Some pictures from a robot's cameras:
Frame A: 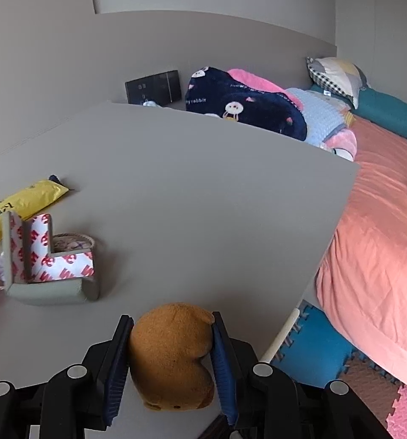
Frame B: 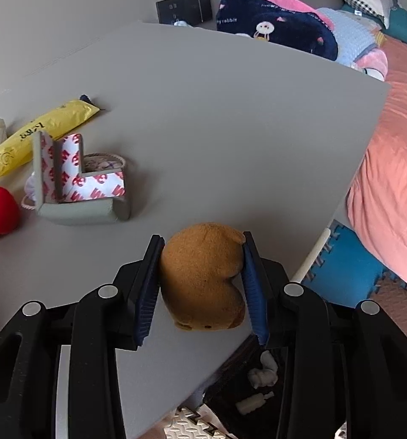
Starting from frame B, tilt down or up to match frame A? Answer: up
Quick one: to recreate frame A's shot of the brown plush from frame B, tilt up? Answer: yes
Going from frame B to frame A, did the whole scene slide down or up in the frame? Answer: down
